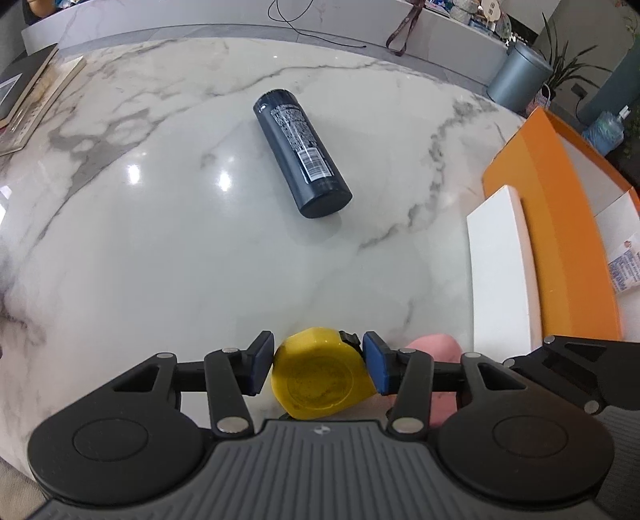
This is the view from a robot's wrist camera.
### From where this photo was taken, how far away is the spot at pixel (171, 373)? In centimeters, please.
7.8

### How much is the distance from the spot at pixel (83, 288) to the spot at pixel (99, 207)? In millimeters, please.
71

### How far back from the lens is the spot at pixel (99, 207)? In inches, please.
7.7

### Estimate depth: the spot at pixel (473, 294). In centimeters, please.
22.1

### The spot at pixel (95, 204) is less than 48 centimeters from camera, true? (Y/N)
Y

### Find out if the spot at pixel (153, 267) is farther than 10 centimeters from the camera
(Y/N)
Y

